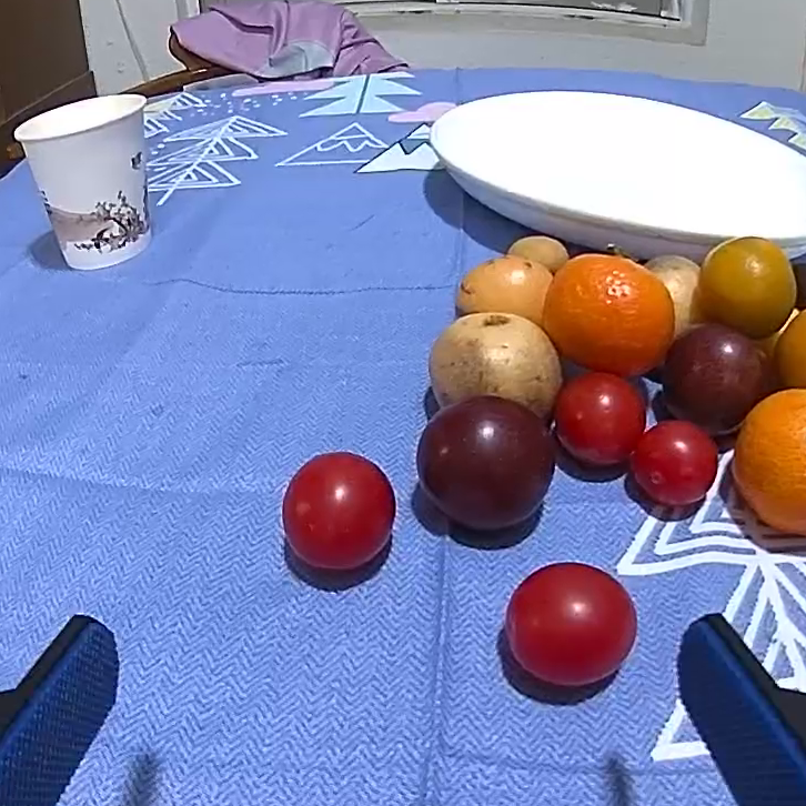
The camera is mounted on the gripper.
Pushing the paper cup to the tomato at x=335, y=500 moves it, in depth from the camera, closer
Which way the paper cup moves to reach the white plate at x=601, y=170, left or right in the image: right.
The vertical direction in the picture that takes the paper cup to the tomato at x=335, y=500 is down.
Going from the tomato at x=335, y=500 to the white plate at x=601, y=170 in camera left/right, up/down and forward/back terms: 14.9cm to the right, 18.8cm up and 23.0cm forward.
